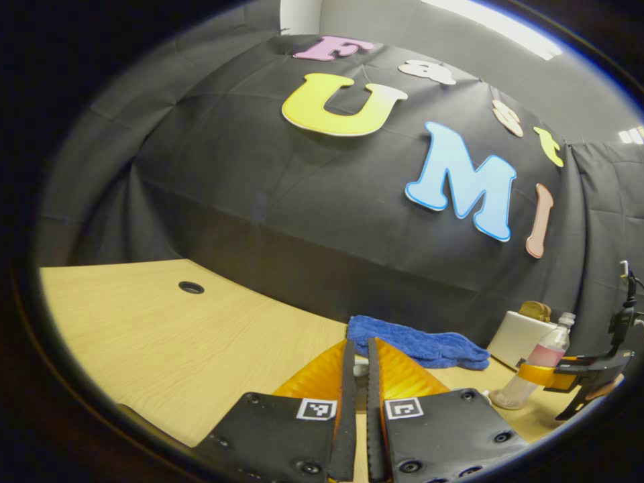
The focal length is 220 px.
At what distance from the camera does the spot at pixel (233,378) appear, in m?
0.18 meters

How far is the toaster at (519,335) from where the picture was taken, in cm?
33 centimeters

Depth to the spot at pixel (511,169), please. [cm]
47 centimeters

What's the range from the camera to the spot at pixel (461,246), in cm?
48 centimeters

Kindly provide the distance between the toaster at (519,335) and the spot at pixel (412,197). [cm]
53 centimeters

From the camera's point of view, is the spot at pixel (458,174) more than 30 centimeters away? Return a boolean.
true

